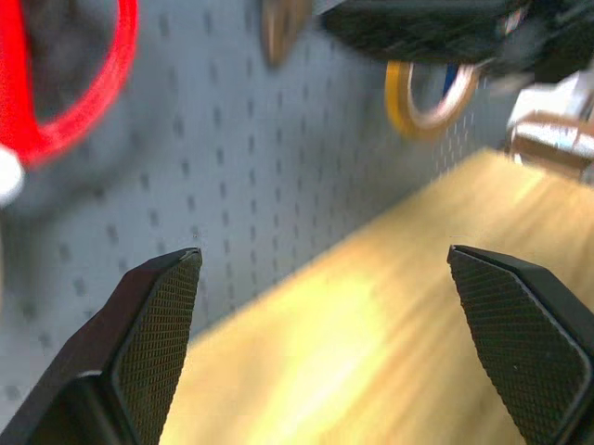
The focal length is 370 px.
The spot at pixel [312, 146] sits 27.6 centimeters from the camera.
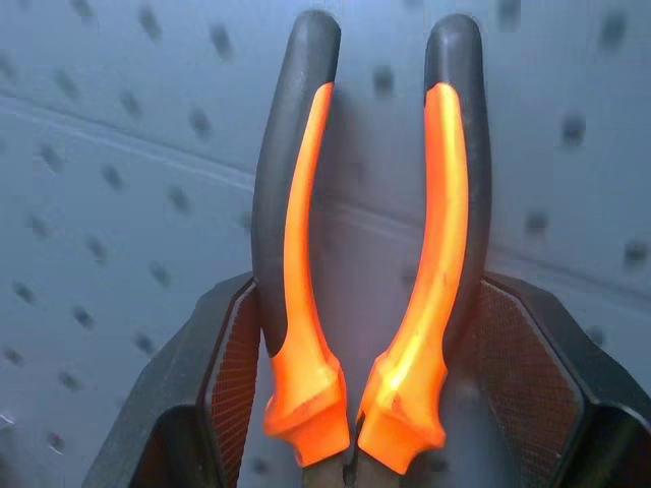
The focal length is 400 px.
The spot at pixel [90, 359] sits 12.5 centimeters from the camera.
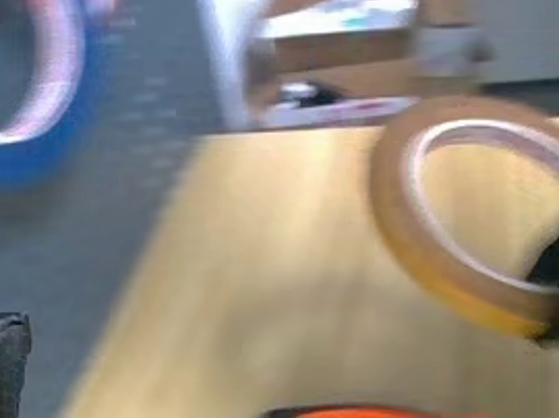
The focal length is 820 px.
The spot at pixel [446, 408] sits 35.0 centimeters from the camera.
